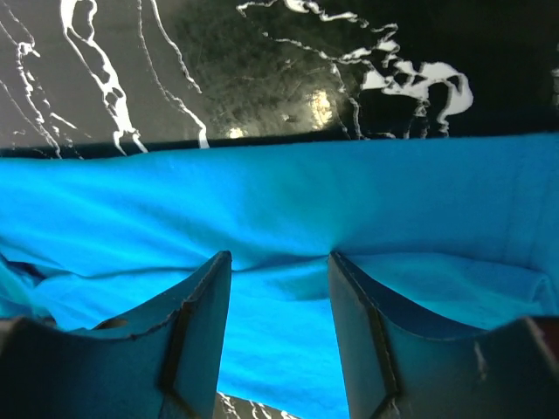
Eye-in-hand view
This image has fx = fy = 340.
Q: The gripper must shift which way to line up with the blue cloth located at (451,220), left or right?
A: Should be right.
